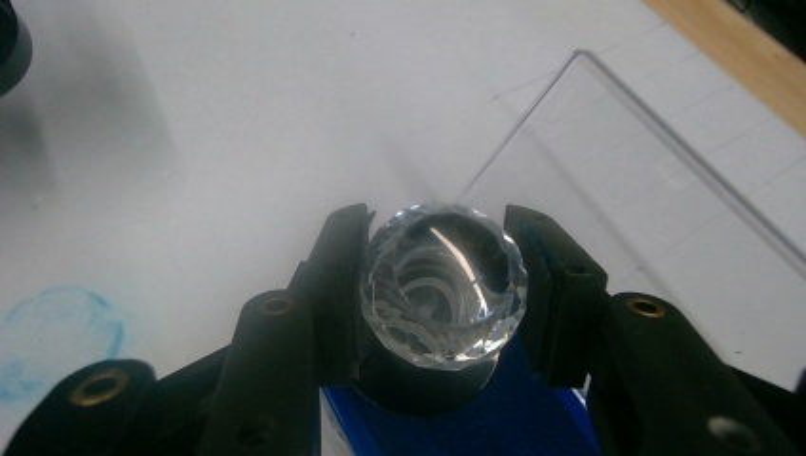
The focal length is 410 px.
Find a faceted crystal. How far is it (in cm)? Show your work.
Pixel: (443, 287)
Edges: (443, 206), (443, 369)
Apparent size = 369 - 206 = 163 px
Real size ≈ 3.4 cm
Depth = focal length * real size / apparent size = 410 * 3.4 / 163 = 8.6 cm
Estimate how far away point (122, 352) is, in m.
0.162
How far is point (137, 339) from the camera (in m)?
0.165
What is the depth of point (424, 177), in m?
0.211
